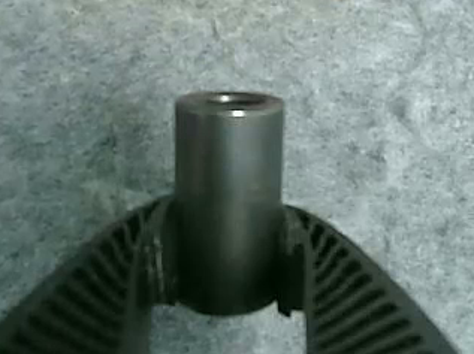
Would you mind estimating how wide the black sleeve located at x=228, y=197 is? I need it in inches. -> 0.7 inches
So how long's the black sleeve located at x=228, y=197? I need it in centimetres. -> 3.8 centimetres
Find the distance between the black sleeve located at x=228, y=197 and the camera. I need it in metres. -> 0.112 metres
